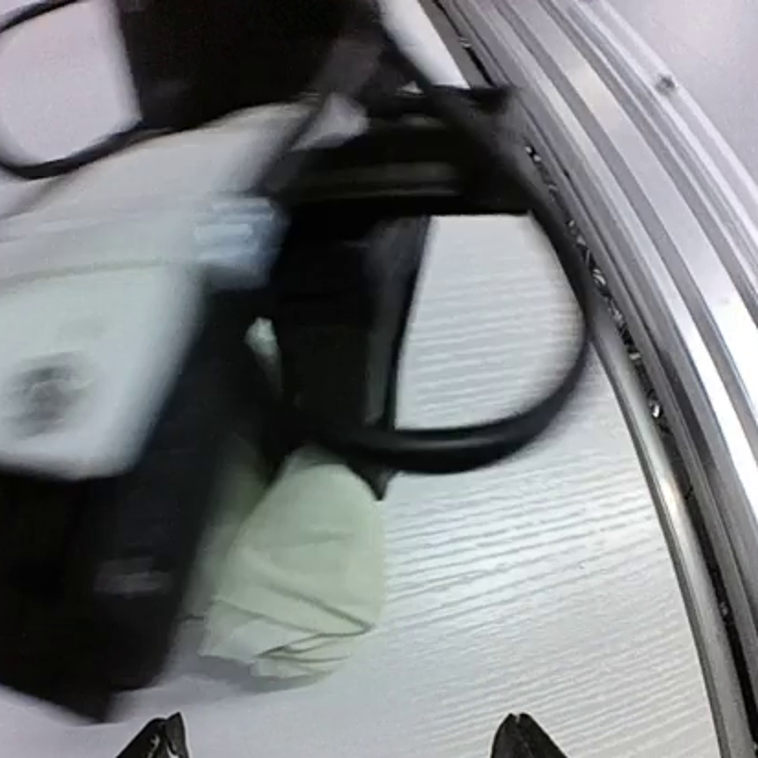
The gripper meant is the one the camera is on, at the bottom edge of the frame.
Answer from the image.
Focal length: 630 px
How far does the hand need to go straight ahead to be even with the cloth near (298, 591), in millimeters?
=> The cloth near (298, 591): 58 mm.
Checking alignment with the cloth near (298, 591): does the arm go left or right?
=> The cloth near (298, 591)? left.
